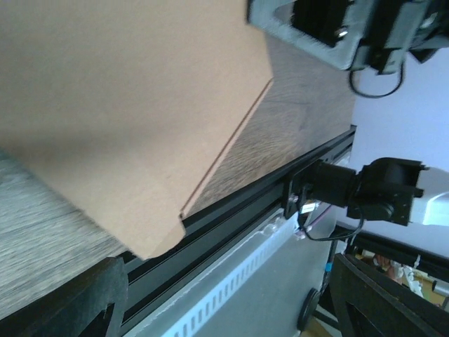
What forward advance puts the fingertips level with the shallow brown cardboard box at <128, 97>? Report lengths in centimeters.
Only counting the approach direction, the shallow brown cardboard box at <128, 97> is forward of the fingertip plane by 5.8 centimeters.
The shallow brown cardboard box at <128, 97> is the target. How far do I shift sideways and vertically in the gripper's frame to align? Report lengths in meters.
The in-plane displacement from the gripper axis to the shallow brown cardboard box at <128, 97> amounts to 0.047 meters left and 0.049 meters up.
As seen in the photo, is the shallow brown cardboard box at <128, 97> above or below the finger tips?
In the photo, the shallow brown cardboard box at <128, 97> is above the finger tips.
